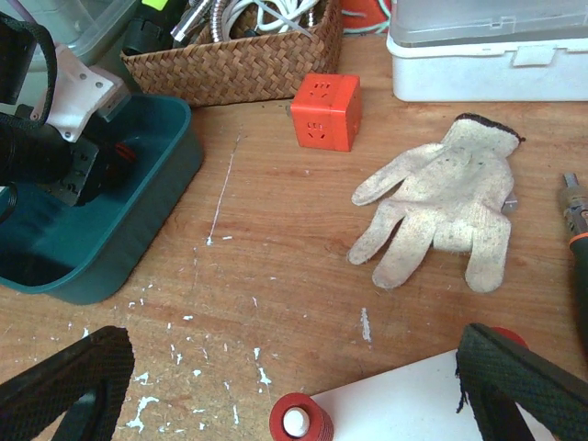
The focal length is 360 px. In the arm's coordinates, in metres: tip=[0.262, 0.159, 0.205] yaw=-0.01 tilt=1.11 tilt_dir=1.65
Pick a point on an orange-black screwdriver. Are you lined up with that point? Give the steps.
Orange-black screwdriver: at (574, 195)
Where the gripper would land, going straight down: (343, 422)
Offset right in the picture ≈ 0.203 m
Offset up in the picture ≈ 0.160 m
Picture right, in the arm's axes = (cos(yaw), sin(yaw)) = (cos(-0.01), sin(-0.01)) = (1.000, -0.010)
Picture up, in the arm's axes = (-sin(yaw), cos(yaw)) = (0.010, 1.000)
Move = offset right × picture right + offset up × picture up = 0.203 × (1.000, -0.010) + 0.160 × (0.010, 1.000) = (0.205, 0.158) m
Goal = tip + move = (0.262, 0.159) + (0.205, 0.158) = (0.467, 0.317) m
Length of the move = √(0.205² + 0.158²) = 0.259 m
Lined up (within 0.02 m)? 0.259 ≥ 0.02, so no
